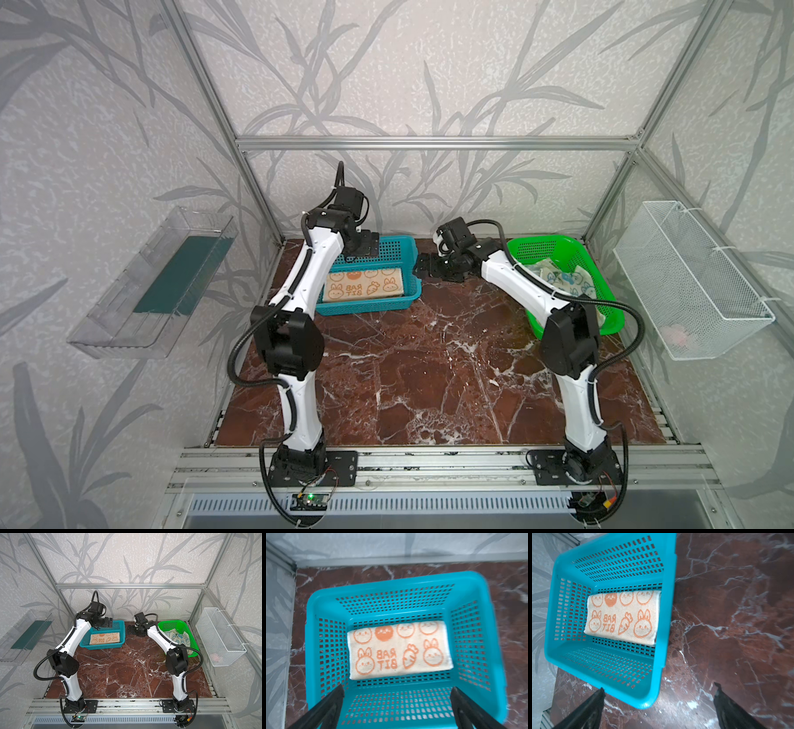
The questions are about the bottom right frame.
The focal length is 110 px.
| hand lateral shift for the folded peach-orange towel near (621, 616) (cm; positive means right) | -9.3 |
| the blue basket near (667, 601) horizontal side vs hand | right |
| fingertip approach offset of the blue basket near (667, 601) (cm) | 8.5 |
| the folded peach-orange towel near (621, 616) depth (from camera) (cm) | 29.9 |
